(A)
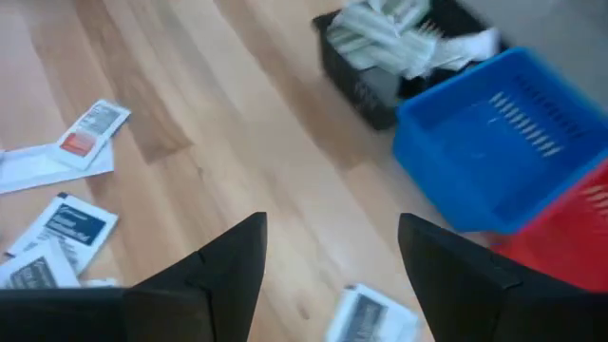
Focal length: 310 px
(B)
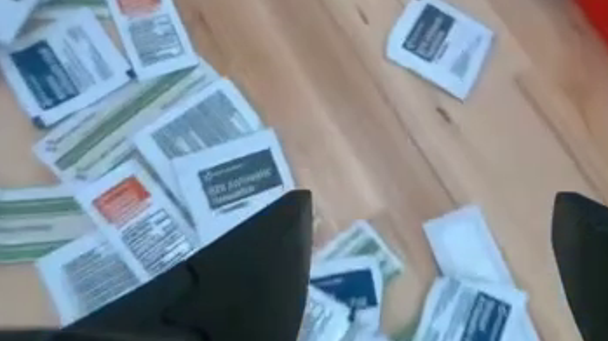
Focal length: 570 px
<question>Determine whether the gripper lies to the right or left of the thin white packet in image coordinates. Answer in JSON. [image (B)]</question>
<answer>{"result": "left"}</answer>
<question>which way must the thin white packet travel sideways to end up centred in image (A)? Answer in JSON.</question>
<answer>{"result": "right"}</answer>
